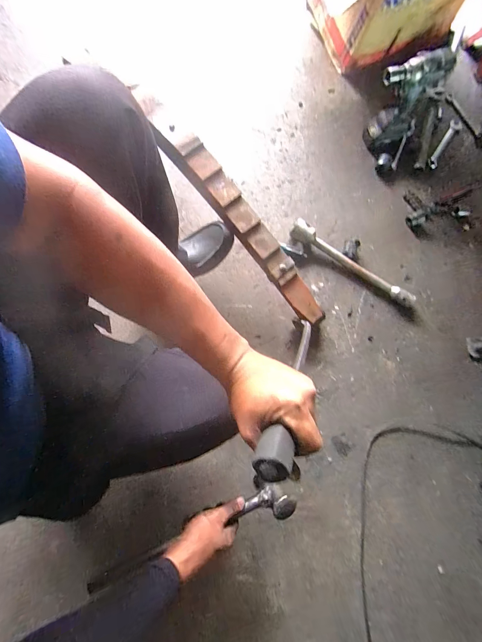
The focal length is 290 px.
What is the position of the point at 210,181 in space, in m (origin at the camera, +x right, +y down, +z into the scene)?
(-0.072, -0.330, 0.688)

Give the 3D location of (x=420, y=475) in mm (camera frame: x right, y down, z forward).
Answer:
(457, 395, 744)

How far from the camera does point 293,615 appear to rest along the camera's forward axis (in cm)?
65.2

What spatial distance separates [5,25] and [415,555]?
2.067m

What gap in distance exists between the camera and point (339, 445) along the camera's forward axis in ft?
2.449

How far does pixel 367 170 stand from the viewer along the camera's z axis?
37.04 inches

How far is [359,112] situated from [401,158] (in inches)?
9.18

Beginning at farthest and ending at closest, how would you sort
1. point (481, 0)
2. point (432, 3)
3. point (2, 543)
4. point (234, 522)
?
point (481, 0) → point (432, 3) → point (2, 543) → point (234, 522)

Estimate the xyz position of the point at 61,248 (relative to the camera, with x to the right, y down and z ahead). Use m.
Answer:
(-0.155, -0.063, 0.252)

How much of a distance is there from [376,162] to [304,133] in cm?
25.8

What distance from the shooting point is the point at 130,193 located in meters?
0.415

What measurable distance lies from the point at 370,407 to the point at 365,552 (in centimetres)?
33.9

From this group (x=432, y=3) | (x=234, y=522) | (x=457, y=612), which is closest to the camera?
(x=234, y=522)

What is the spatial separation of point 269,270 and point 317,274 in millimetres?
201

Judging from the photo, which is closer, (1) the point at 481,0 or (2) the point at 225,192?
(2) the point at 225,192

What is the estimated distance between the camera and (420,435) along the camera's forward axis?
2.501 ft

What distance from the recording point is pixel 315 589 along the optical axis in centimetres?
66.9

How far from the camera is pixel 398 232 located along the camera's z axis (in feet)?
2.892

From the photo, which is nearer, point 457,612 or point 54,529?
point 457,612

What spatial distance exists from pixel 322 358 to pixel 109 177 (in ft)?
2.120

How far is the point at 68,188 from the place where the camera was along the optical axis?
240 millimetres

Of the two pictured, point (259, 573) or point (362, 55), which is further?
point (362, 55)

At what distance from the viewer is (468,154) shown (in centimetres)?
96.3
